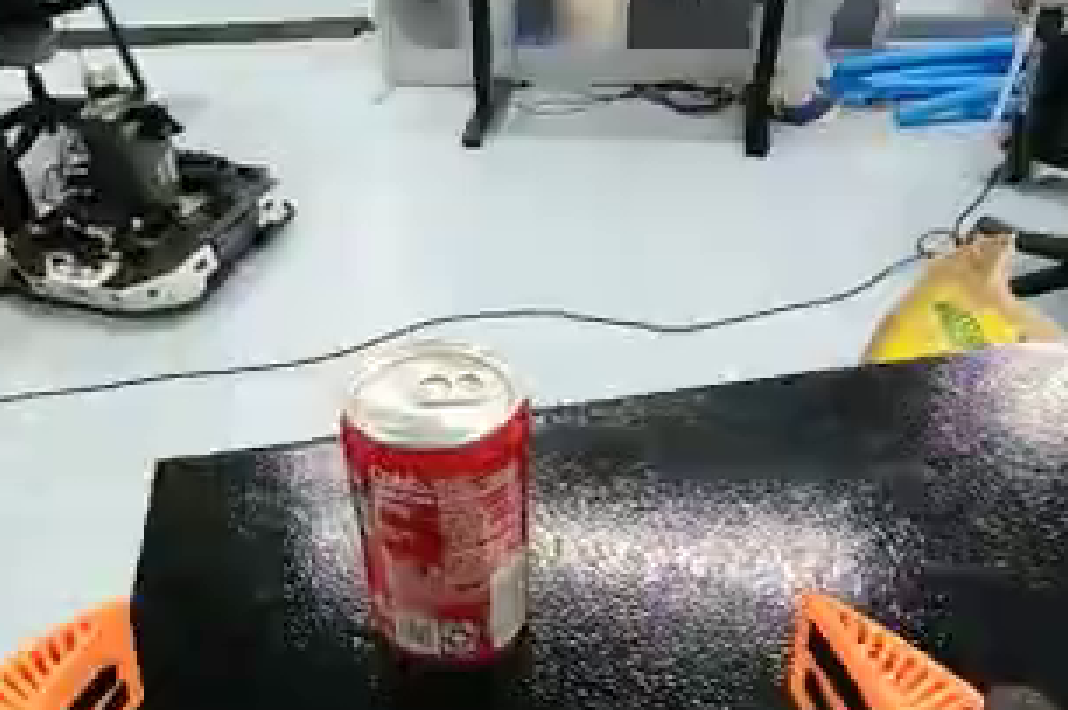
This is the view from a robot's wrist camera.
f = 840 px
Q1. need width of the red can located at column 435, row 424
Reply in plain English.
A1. 5 cm or so.

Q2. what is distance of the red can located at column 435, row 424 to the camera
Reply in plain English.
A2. Approximately 24 cm.

